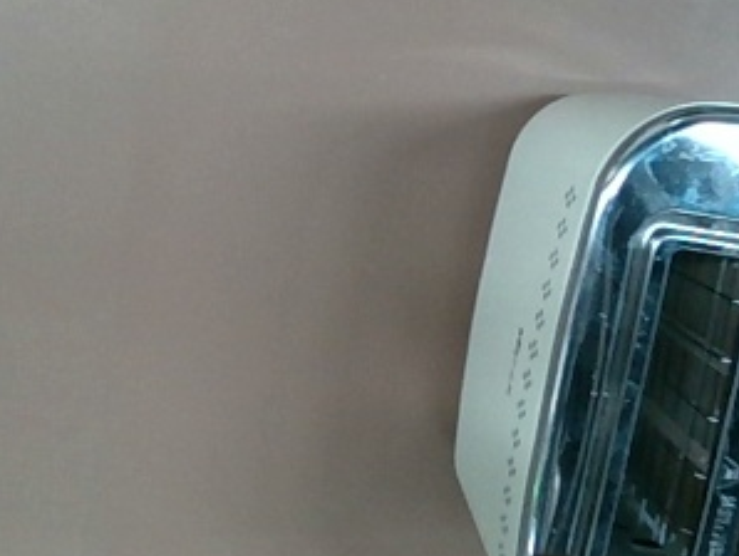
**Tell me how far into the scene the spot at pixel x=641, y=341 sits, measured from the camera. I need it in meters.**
0.380 meters

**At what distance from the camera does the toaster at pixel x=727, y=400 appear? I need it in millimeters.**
387 millimeters

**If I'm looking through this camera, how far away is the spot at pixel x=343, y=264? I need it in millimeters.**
548 millimeters

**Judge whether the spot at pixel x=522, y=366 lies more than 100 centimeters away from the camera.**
nope

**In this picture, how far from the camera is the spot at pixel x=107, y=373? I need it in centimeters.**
55.0 centimeters

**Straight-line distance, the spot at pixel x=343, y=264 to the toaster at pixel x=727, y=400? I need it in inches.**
9.1 inches

